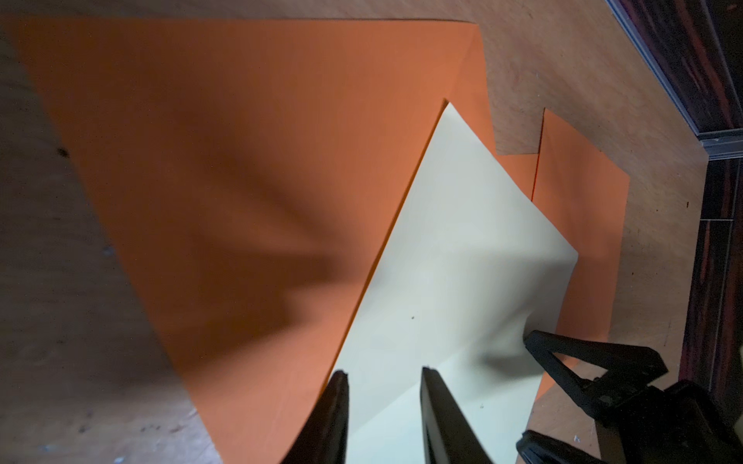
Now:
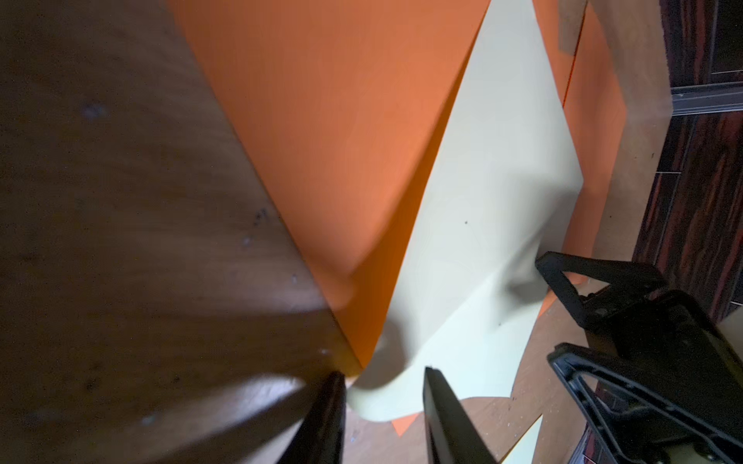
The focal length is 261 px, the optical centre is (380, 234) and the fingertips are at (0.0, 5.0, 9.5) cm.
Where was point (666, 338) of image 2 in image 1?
[666, 438]
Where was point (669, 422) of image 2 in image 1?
out of view
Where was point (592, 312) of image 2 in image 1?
[596, 399]
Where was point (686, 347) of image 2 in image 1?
[684, 450]
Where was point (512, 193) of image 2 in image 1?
[478, 272]
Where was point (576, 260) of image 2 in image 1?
[563, 340]
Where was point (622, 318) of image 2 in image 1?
[629, 409]
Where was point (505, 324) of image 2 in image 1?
[490, 399]
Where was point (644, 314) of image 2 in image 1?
[653, 406]
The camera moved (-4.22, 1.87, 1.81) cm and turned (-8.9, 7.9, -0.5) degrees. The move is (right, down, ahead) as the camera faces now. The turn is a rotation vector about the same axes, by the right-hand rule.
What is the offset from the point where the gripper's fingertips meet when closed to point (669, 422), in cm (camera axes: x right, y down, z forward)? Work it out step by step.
In image 1: out of view, so can't triangulate
Estimated depth ≈ 12.9 cm
Right of the camera ≈ 14.4 cm
Down from the camera ≈ 8.8 cm
From the fingertips = (right, down, depth) − fingertips = (14.4, 8.8, 12.9) − (0.0, 5.0, 9.5) = (14.4, 3.8, 3.4) cm
If I closed now, would that point be between the fingertips? no
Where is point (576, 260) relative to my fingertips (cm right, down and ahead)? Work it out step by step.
In image 1: (563, 340)
Lens distortion: small
Corrected for the turn = (563, 340) rotated by (8.9, -7.9, 0.5) degrees = (506, 290)
Disparity in x = 506 − 576 = -70 px
Pixels from centre = 506 − 380 = 126 px
Depth = (focal length × move right − pixels from centre × move ahead) / disparity = (261 × (-4.22) − 126 × 1.81) / (-70) = (-1101.42 − 228.06) / (-70) = -1329.48 / (-70) = 19.0 cm
Right of the camera ≈ 14.2 cm
Down from the camera ≈ 1.7 cm
From the fingertips = (right, down, depth) − fingertips = (14.2, 1.7, 19.0) − (0.0, 5.0, 9.5) = (14.2, -3.3, 9.5) cm
If I closed now, would that point be between the fingertips? no
